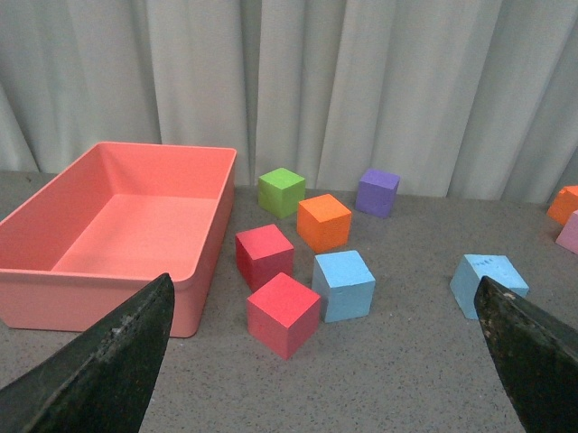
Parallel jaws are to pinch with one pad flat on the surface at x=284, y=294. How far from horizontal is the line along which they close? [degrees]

89 deg

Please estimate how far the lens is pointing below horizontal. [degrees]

33 deg

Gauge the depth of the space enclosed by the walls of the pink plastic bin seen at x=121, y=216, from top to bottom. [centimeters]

10 cm

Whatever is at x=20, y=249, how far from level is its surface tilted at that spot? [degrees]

87 deg

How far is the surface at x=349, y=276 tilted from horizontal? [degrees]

1 deg

